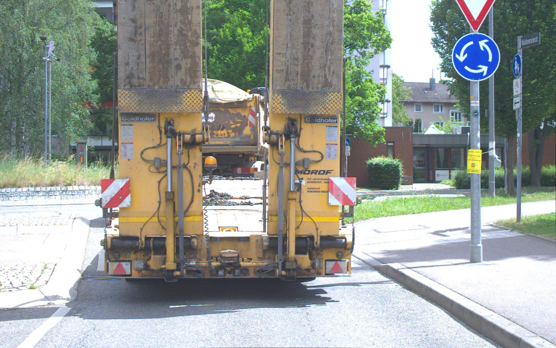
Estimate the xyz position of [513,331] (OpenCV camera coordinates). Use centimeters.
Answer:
(189, 127, 792)

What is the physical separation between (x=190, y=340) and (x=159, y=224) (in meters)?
1.68

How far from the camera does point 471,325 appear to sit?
29.0 feet

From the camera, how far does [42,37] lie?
5403cm

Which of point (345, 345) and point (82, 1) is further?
point (82, 1)

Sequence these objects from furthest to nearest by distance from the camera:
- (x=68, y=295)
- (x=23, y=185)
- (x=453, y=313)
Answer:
(x=23, y=185), (x=68, y=295), (x=453, y=313)

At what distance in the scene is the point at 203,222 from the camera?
979 cm

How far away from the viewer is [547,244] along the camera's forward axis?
14613 mm

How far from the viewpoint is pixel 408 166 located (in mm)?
57133

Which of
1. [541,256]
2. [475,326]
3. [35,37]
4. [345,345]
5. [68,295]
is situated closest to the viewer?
[345,345]

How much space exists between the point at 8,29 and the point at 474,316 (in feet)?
154

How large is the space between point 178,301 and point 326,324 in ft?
6.11

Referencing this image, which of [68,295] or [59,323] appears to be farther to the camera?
[68,295]

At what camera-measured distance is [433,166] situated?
67.7 meters

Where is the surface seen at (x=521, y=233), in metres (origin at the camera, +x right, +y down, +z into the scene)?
(4.00, 1.03, 16.19)

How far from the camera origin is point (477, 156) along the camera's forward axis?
6639 centimetres

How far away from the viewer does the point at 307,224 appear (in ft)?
32.6

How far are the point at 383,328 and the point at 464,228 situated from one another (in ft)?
29.1

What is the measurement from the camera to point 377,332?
8860mm

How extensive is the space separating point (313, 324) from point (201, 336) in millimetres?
1201

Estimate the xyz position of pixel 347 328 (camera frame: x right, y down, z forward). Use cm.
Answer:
(66, 144, 910)

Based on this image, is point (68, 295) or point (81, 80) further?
point (81, 80)

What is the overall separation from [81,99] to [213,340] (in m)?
54.7
